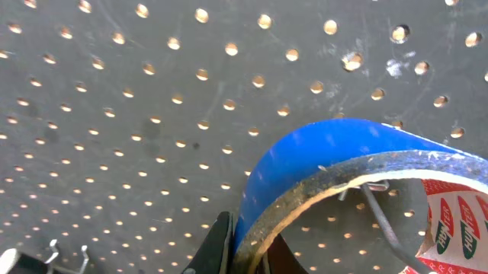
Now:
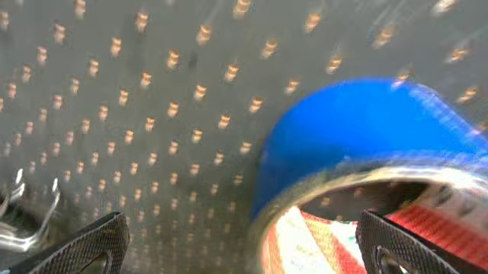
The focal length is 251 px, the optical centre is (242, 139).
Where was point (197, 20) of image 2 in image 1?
[197, 118]
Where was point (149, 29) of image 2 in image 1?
[161, 126]
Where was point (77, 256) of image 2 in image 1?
on the gripper
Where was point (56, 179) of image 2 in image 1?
[84, 246]
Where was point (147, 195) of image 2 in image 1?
[166, 249]
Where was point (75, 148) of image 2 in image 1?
[103, 215]
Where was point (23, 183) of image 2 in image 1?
[55, 252]
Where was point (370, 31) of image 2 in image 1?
[326, 115]
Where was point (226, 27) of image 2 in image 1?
[219, 120]
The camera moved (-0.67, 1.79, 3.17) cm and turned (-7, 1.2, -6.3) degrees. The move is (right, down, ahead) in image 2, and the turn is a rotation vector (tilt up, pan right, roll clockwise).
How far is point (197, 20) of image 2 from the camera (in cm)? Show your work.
Match in image 1: (197, 118)
Lens distortion: small
With the camera's turn undone = (197, 118) rotated by (7, -1.2, 6.3) degrees = (195, 81)
Parallax in y = 81 - 20 = 61 px
Pixels from centre = 81 - 139 = -58 px
Depth = (focal length * move down - pixels from centre * move ahead) / parallax = (251 * 1.79 - (-58) * 3.17) / 61 = (449.29 - (-183.86)) / 61 = 633.15 / 61 = 10.4 cm
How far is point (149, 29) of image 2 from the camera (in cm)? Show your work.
Match in image 1: (161, 126)
Lens distortion: small
With the camera's turn undone = (161, 126) rotated by (7, -1.2, 6.3) degrees = (157, 85)
Parallax in y = 85 - 29 = 56 px
Pixels from centre = 85 - 139 = -54 px
Depth = (focal length * move down - pixels from centre * move ahead) / parallax = (251 * 1.79 - (-54) * 3.17) / 56 = (449.29 - (-171.18)) / 56 = 620.47 / 56 = 11.1 cm
